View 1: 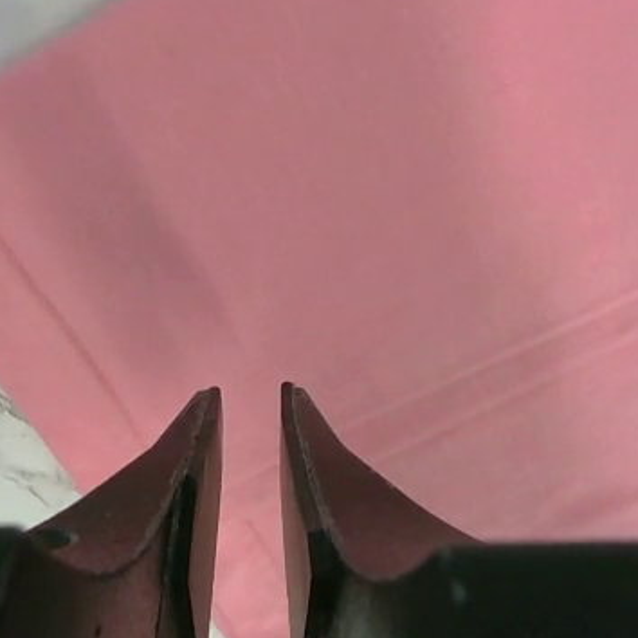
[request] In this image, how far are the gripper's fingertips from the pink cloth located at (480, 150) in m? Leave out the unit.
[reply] 0.083
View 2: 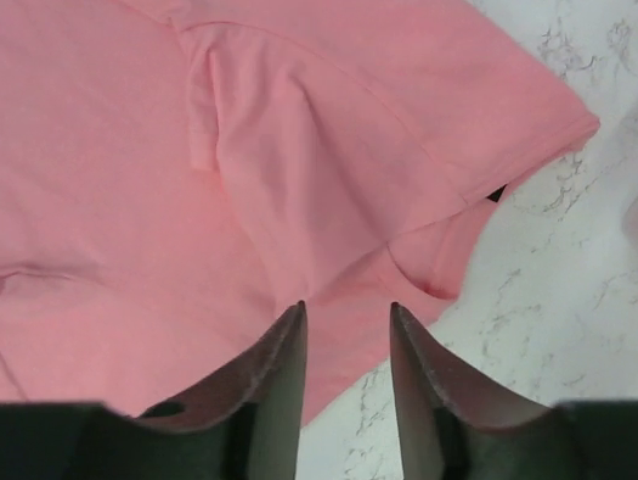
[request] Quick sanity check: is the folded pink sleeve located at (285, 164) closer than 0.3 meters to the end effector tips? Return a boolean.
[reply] true
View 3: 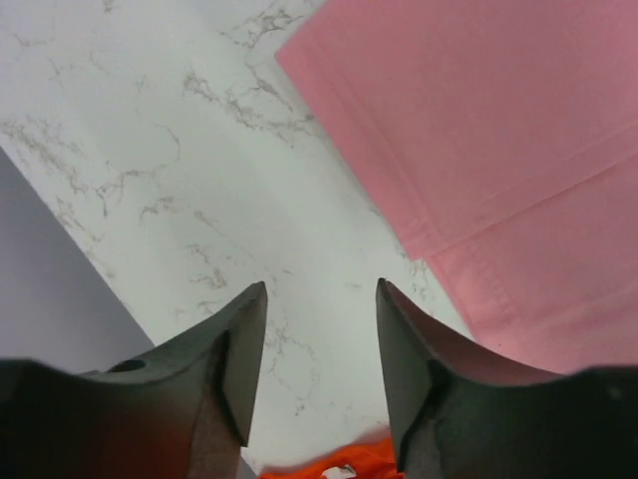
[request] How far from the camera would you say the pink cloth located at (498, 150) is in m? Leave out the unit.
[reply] 0.182
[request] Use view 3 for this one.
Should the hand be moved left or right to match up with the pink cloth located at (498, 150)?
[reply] right
